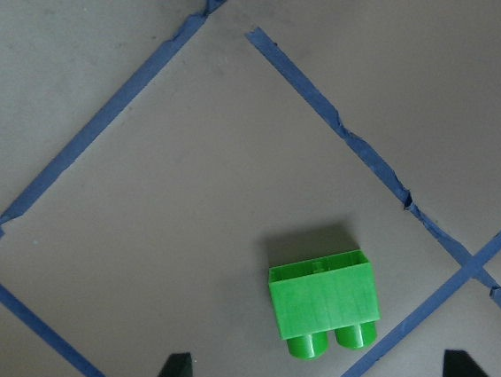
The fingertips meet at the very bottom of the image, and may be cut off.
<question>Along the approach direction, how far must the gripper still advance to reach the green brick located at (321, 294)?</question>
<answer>0.085 meters.</answer>
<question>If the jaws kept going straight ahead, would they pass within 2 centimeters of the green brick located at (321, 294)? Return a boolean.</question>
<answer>True</answer>
